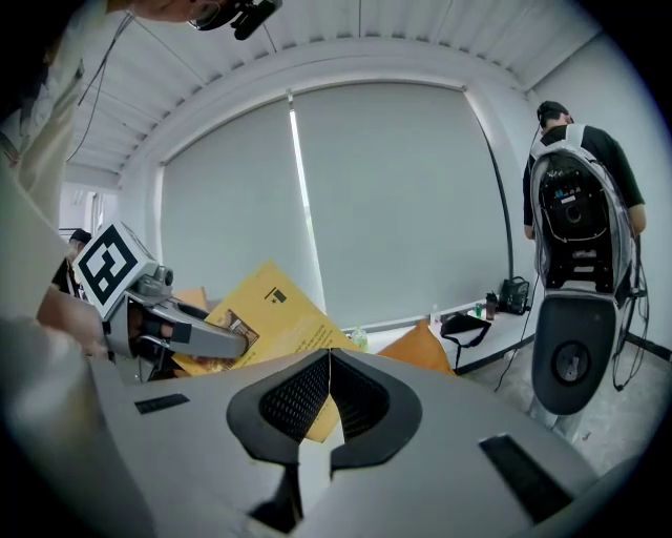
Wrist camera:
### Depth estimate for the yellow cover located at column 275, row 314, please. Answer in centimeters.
About 18.8 centimeters.

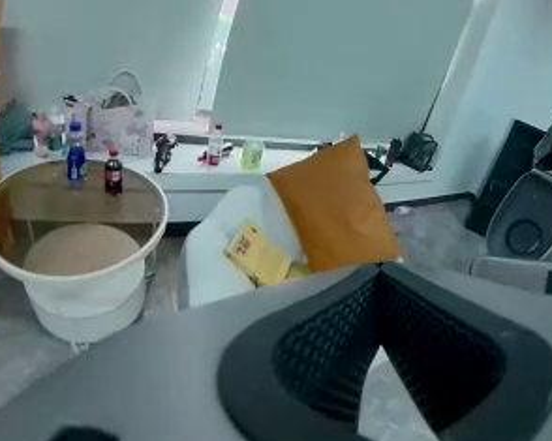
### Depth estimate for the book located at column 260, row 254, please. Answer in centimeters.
About 108.9 centimeters.

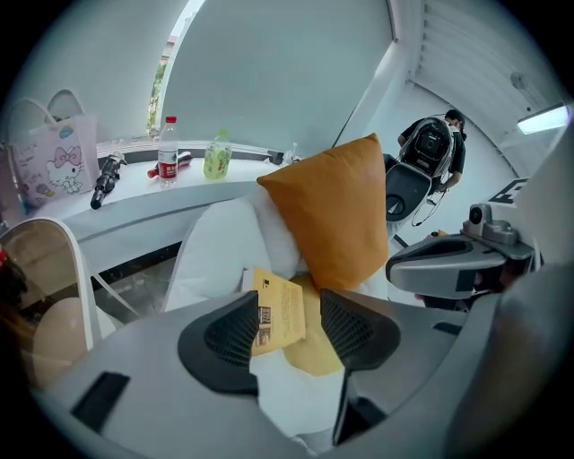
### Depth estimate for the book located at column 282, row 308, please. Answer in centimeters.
About 28.8 centimeters.

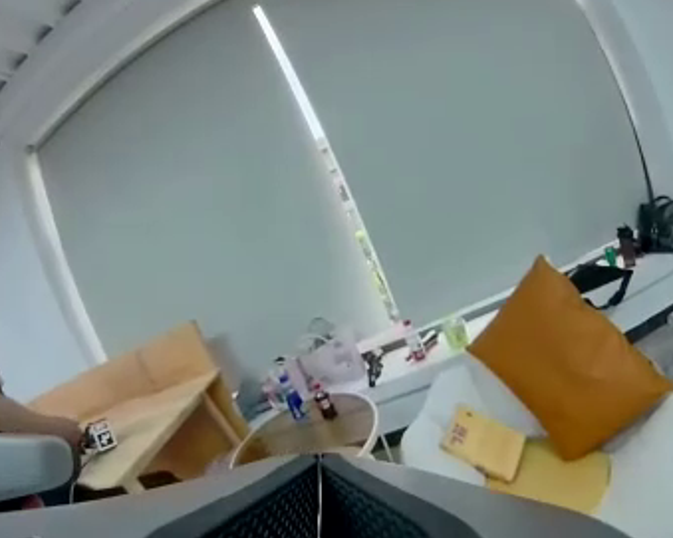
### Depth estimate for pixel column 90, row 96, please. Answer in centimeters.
About 141.5 centimeters.

